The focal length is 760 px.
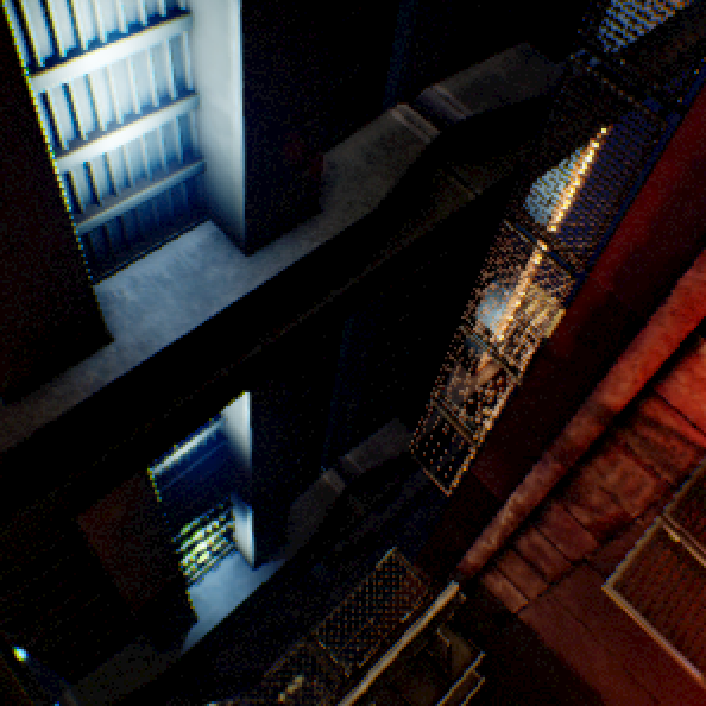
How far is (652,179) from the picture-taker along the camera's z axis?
23.0 feet

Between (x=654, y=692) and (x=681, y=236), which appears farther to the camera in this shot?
(x=654, y=692)

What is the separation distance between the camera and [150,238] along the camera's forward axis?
54.4 ft

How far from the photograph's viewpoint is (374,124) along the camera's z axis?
1908 centimetres

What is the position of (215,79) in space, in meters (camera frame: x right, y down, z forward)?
(-2.38, -4.83, 13.16)

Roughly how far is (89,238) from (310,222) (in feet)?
15.6

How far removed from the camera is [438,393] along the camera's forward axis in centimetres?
1344

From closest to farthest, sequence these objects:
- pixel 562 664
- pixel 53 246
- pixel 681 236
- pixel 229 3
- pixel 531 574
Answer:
pixel 681 236 → pixel 229 3 → pixel 53 246 → pixel 531 574 → pixel 562 664

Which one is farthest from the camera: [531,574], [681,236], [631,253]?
[531,574]

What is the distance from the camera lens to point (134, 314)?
15.7 metres

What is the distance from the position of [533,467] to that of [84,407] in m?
8.55

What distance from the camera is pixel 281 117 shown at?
14.0 metres

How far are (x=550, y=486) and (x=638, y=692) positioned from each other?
4.94 m

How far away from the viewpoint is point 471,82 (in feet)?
66.6

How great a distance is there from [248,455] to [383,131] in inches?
503

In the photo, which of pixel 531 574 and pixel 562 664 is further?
pixel 562 664

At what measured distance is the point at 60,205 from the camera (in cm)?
1179

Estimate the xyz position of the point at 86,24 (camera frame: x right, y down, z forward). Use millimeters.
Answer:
(-4074, -5099, 11651)

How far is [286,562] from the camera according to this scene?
39.7m

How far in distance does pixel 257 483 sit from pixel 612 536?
20026 millimetres

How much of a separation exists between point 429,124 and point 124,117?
8574mm

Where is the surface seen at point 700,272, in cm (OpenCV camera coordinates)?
(323, -76, 678)
